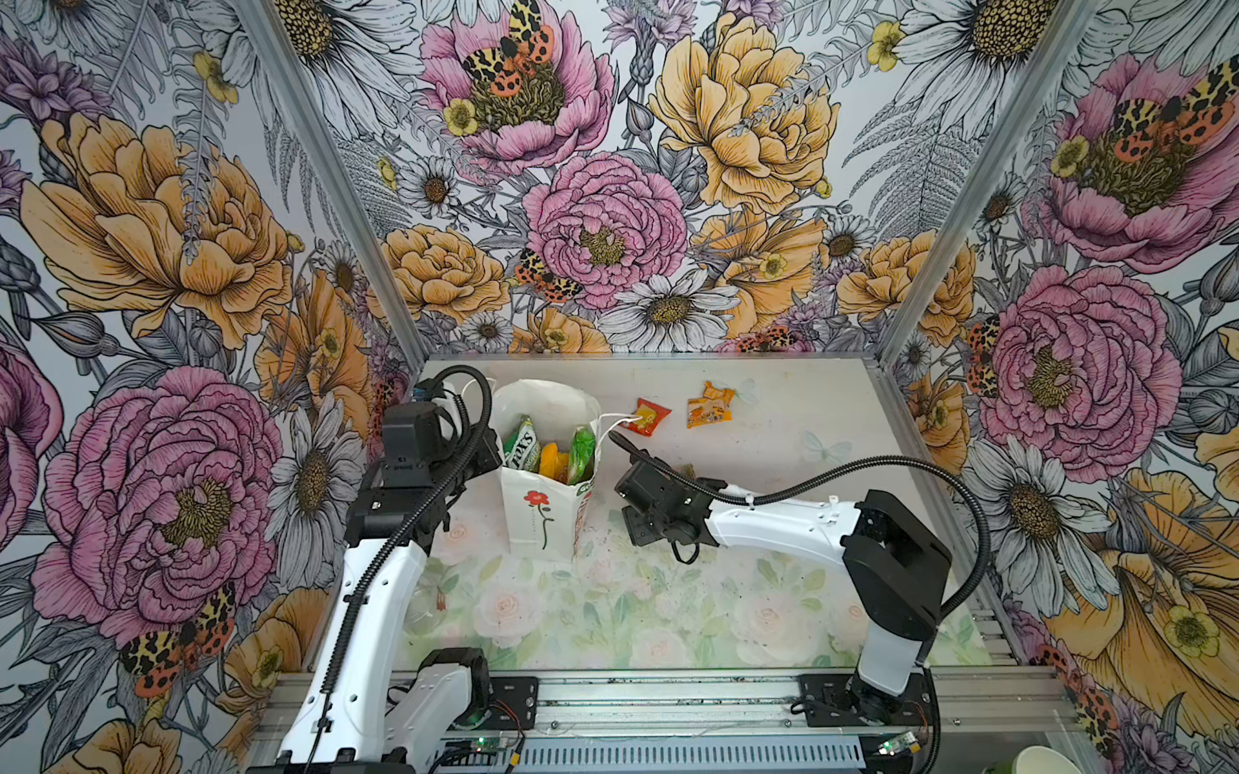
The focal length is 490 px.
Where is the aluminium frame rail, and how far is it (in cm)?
(609, 701), 76.8 cm
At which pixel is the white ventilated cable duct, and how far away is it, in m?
(841, 750), 0.722 m
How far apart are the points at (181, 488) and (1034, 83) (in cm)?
136.6
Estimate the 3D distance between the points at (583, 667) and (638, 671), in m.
0.089
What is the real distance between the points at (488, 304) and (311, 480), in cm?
51.9
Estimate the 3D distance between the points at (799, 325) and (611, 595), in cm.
78.1
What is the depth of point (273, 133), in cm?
75.9
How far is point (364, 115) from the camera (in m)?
0.833
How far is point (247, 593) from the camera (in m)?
0.711
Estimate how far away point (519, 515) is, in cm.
78.6
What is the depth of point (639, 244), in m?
1.033
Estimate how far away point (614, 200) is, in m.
0.963
